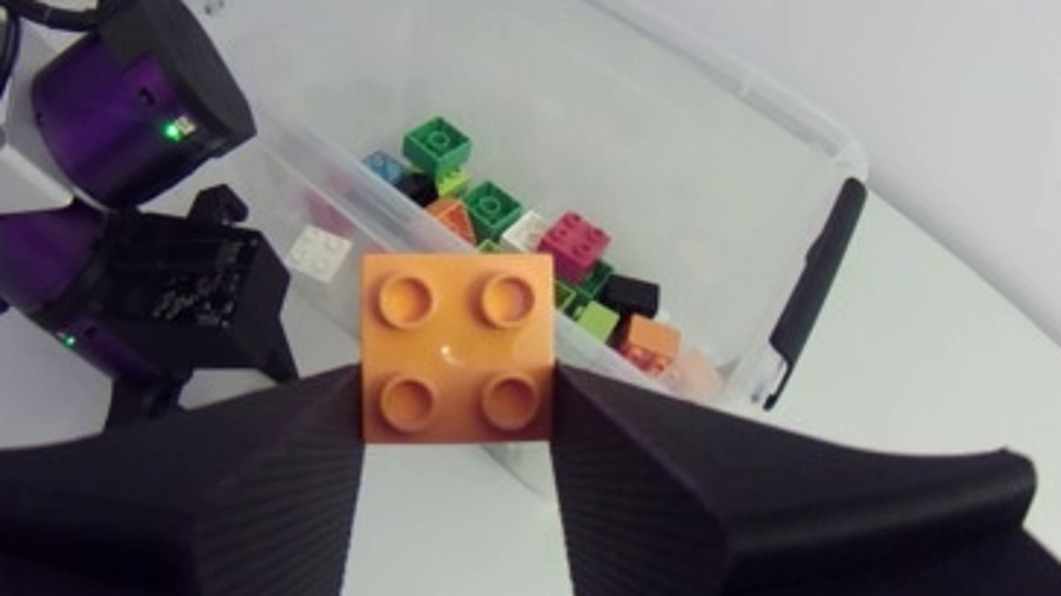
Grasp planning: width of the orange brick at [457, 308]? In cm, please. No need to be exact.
3 cm or so.
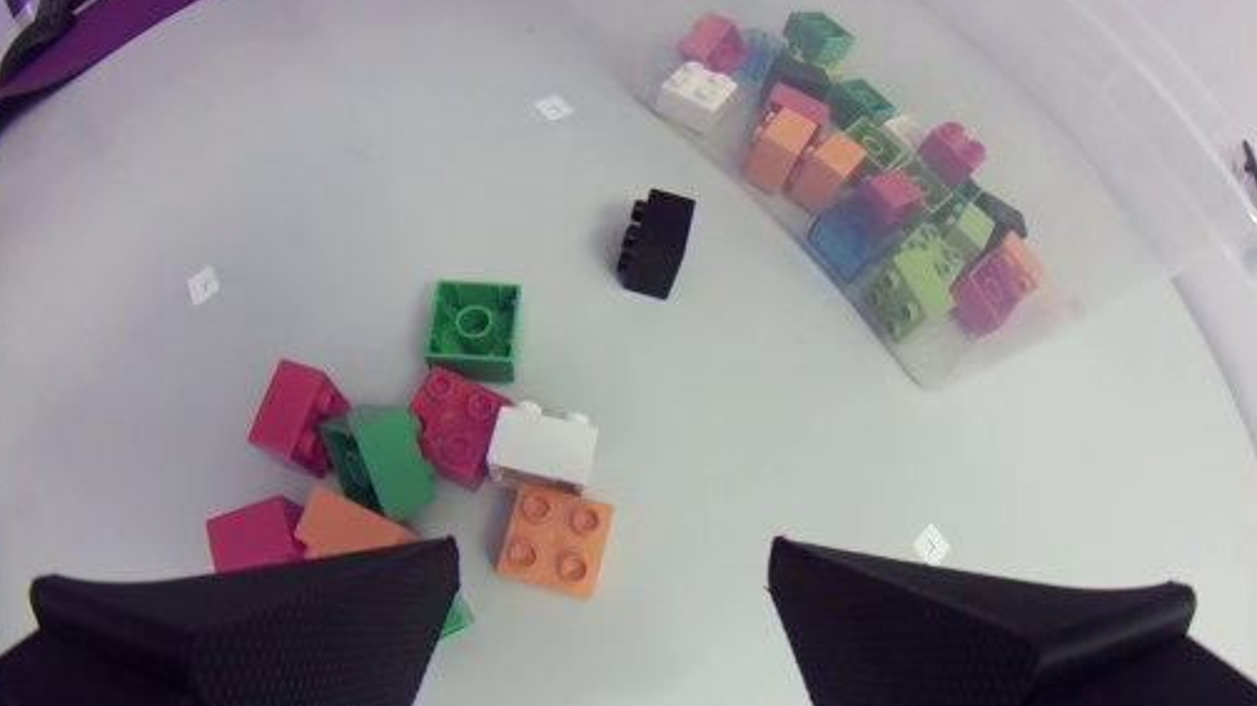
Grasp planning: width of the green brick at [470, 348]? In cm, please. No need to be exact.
3 cm or so.
